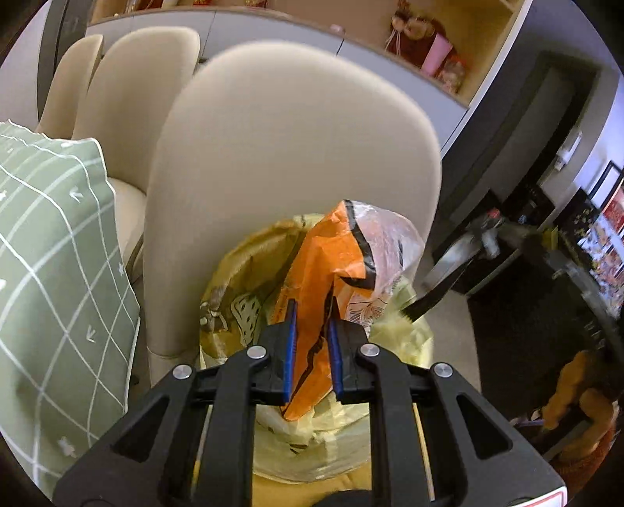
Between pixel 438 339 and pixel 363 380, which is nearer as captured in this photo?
pixel 363 380

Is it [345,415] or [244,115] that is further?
[244,115]

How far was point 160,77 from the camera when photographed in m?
0.342

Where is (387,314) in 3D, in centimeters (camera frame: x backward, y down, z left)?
(-21.8, 6.4, -7.5)

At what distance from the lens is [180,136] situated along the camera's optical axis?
0.164 metres

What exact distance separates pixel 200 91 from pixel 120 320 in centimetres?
22.6

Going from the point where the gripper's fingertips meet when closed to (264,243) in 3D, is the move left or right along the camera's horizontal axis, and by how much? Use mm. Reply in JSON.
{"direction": "left", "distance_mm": 39}

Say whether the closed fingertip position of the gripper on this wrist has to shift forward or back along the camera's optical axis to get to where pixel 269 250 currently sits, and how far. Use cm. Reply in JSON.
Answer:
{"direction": "forward", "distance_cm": 7.2}

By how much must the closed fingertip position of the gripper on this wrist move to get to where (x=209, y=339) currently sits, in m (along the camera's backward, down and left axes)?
(-0.017, 0.029, 0.070)

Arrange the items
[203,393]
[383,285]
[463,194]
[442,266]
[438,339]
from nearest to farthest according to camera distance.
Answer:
[203,393] → [383,285] → [442,266] → [438,339] → [463,194]

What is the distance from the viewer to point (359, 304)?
0.311ft

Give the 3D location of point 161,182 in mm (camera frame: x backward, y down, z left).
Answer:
(-177, -58, 132)

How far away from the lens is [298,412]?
0.121 m

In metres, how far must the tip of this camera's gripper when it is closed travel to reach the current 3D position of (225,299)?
0.074

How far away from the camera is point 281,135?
0.209m

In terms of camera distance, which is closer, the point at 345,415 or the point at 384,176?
the point at 345,415

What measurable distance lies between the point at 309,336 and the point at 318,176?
0.605ft

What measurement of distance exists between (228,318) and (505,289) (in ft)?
6.055

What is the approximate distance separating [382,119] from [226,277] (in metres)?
0.245

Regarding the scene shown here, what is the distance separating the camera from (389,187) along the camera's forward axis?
293mm

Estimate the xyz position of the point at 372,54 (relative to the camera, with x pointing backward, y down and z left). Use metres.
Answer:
(-0.479, -0.533, -0.169)

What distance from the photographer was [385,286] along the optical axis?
9.5 cm

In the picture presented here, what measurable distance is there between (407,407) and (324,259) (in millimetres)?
61

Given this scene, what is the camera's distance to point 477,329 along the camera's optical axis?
1362 millimetres

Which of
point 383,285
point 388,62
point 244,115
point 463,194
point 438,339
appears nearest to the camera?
point 383,285

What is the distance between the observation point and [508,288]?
1249 millimetres

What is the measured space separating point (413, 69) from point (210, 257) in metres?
0.691
